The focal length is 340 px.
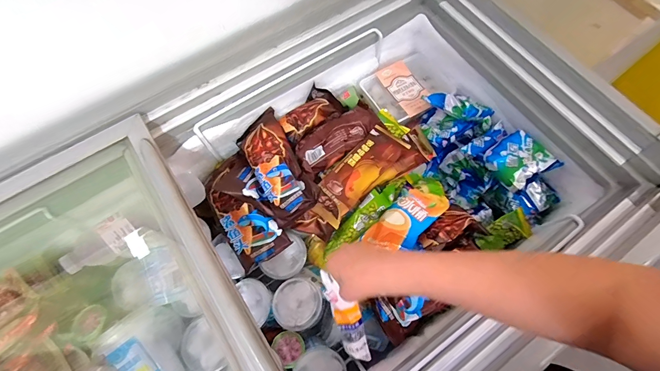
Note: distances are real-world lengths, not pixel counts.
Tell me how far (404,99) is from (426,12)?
18.6 centimetres

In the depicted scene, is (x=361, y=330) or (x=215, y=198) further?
(x=215, y=198)

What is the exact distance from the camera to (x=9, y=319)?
1.608 feet

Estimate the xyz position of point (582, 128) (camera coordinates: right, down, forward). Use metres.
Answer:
(0.423, -0.096, 0.562)

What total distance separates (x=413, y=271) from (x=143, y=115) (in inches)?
18.67

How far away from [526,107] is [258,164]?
495 millimetres

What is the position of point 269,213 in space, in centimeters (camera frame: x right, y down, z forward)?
(-10.5, 4.8, 57.7)

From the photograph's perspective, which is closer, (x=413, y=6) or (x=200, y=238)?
(x=200, y=238)

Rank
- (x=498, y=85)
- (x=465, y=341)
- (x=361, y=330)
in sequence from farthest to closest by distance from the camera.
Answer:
1. (x=498, y=85)
2. (x=361, y=330)
3. (x=465, y=341)

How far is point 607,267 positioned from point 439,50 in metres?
0.551

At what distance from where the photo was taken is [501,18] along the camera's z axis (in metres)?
0.622

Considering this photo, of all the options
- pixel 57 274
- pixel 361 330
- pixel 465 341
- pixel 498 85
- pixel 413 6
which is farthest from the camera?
pixel 413 6

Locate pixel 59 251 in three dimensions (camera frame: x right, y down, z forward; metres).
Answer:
(-0.441, 0.107, 0.547)

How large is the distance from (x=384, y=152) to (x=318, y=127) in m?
0.136

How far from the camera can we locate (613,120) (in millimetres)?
536

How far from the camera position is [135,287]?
1.864 ft

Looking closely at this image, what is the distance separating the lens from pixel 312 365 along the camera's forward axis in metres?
0.530

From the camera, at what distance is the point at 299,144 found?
625 millimetres

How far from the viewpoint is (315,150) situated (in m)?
0.614

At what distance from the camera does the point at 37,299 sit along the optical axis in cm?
49.8

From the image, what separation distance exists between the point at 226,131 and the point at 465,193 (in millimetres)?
479

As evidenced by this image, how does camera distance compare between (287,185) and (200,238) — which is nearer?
(200,238)

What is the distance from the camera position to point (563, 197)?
2.034 feet
